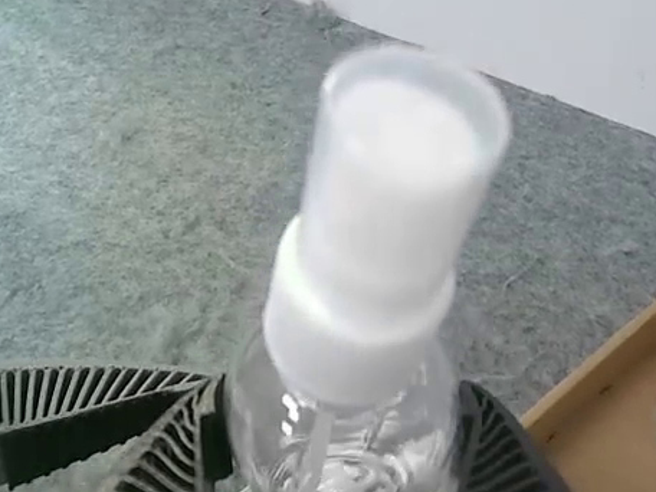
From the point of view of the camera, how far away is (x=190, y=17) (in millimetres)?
541

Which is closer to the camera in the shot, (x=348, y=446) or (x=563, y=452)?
(x=348, y=446)

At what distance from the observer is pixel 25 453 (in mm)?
164

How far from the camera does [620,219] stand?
1.248 ft

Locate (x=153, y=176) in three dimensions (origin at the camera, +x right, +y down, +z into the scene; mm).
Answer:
(-111, -44, 424)

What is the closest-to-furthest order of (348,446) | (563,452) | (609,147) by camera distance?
(348,446)
(563,452)
(609,147)

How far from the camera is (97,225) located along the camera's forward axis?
0.402 metres

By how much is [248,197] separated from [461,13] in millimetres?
201

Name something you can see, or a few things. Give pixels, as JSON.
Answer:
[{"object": "clear bottle", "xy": [353, 462]}]

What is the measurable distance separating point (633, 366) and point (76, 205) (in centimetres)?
33.4

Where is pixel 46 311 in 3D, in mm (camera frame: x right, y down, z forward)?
(-154, 36, 366)

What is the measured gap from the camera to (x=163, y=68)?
498 millimetres

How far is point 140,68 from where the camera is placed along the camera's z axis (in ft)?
1.643

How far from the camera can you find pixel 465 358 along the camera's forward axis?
0.328 m

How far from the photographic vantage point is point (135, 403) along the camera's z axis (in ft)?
0.596

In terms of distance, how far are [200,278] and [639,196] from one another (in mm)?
269

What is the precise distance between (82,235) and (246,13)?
0.244 m

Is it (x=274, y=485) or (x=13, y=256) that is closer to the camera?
(x=274, y=485)
